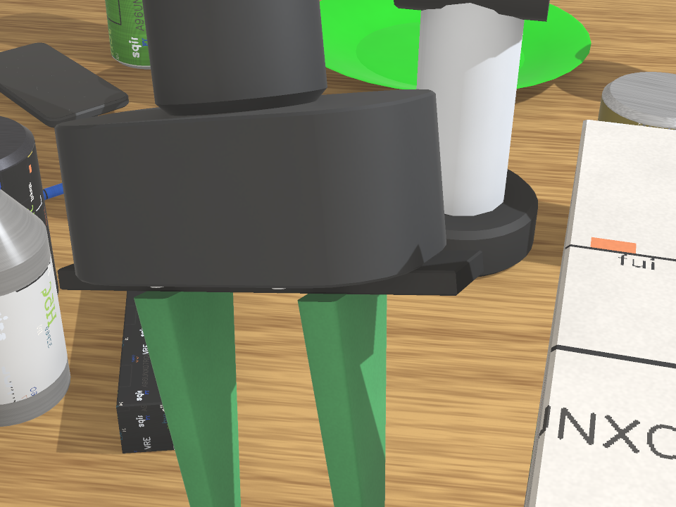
Need depth of the phone @ (55,85) from the camera. Report lengths in cm.
=> 88.6
What is the distance between the camera and pixel (60,338)? Report lengths in cm.
=> 56.1
Does pixel (345,475) lie farther from the camera than pixel (610,39)?
=> No
How far is pixel (529,70) from where the picture was taken? Report lengths in cm.
=> 92.8
From the camera, how far is pixel (506,201)? Report lengths in cm.
=> 68.4
What is the true 3D distance from pixel (34,107) to pixel (506,201)? Report lengths in cm.
=> 39.7
